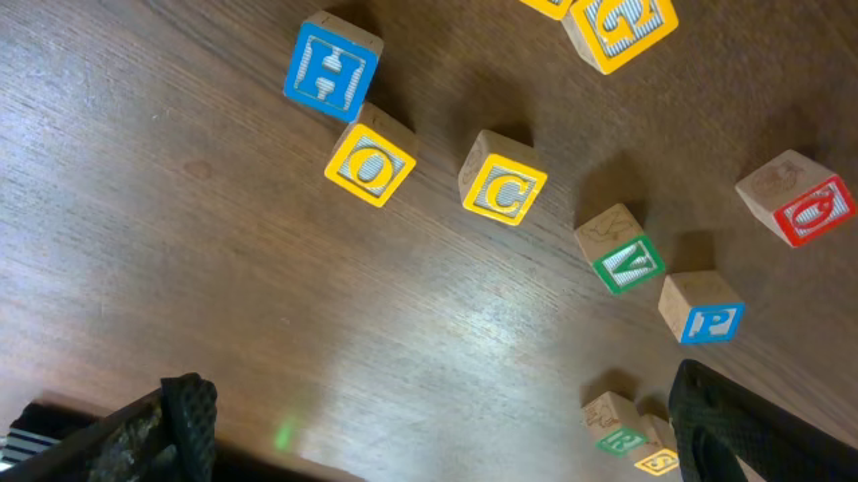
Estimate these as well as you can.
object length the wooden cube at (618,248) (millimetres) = 41
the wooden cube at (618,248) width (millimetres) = 29
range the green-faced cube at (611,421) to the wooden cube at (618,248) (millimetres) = 169
